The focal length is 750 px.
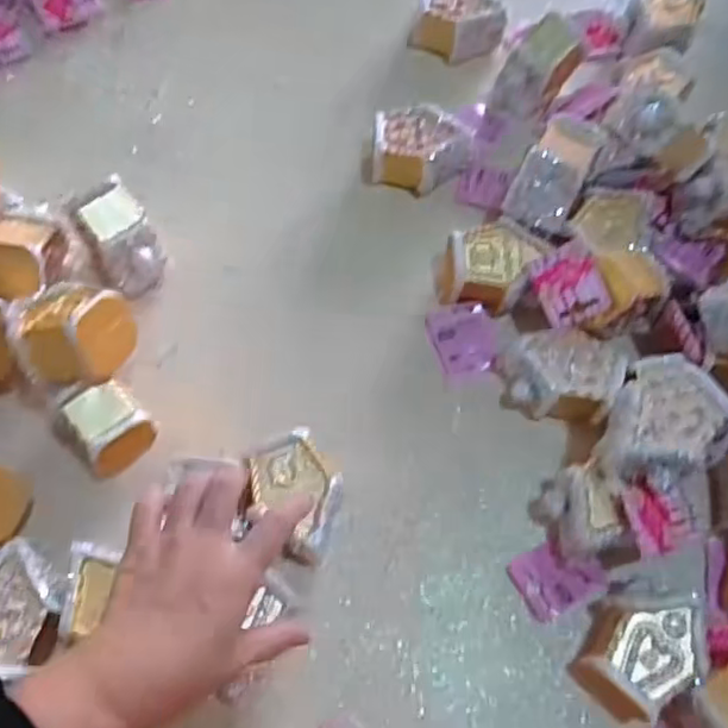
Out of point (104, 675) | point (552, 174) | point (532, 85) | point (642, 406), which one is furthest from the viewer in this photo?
point (532, 85)

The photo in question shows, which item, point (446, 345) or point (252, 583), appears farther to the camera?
point (446, 345)

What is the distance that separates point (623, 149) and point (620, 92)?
0.155ft

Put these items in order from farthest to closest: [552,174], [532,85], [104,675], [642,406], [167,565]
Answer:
[532,85]
[552,174]
[642,406]
[167,565]
[104,675]

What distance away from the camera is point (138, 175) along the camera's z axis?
647mm

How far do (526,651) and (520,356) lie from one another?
0.21 meters

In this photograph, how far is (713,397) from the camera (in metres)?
0.49

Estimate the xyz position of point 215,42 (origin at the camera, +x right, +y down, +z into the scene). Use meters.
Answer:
(-0.141, -0.307, 0.712)

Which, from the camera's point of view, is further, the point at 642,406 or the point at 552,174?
the point at 552,174

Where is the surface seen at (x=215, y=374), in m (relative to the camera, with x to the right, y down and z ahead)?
(-0.119, 0.008, 0.601)

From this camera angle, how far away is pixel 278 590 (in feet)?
1.56

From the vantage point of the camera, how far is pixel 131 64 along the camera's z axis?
69.3 centimetres

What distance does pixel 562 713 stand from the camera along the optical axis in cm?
49.4

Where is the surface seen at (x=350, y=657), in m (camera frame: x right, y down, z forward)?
(-0.009, 0.194, 0.498)

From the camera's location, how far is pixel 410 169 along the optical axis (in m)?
0.62

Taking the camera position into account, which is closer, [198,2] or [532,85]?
[532,85]

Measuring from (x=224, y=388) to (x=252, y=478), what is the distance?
12.0cm

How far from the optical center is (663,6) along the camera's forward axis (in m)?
0.70

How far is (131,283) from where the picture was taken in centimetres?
58.2

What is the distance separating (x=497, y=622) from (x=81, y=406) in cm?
31.7

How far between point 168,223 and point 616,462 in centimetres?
40.8

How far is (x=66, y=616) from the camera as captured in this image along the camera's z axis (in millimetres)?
462

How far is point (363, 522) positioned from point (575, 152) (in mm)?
318
